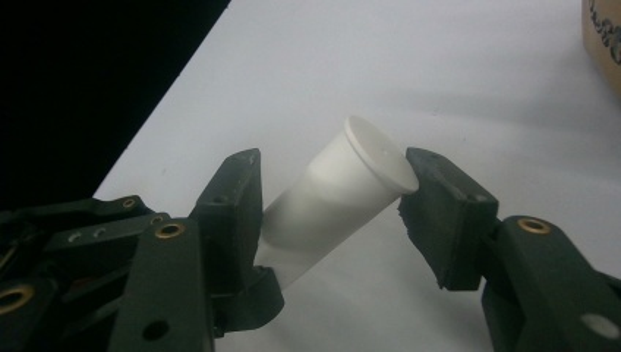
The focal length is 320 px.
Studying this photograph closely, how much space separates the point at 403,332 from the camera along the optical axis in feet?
0.409

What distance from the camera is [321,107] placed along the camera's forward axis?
0.223m

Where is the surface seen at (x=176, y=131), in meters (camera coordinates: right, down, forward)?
(-0.151, -0.050, 0.359)

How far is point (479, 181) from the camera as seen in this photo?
0.135m

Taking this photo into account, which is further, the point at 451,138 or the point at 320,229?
the point at 451,138

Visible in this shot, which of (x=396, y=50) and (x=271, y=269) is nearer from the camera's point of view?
(x=271, y=269)

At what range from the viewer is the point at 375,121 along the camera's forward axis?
0.187 metres

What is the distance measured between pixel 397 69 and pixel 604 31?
10.4 centimetres

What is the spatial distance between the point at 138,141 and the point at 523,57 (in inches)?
16.73

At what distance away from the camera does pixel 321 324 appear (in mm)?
146

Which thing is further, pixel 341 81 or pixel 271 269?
pixel 341 81

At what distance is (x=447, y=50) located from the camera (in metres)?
0.179

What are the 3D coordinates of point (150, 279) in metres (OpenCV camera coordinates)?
(-0.029, 0.019, 0.057)

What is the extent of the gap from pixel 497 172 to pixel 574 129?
1.22 inches

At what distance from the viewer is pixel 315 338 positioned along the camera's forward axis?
14.5cm

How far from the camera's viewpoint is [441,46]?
0.184 m
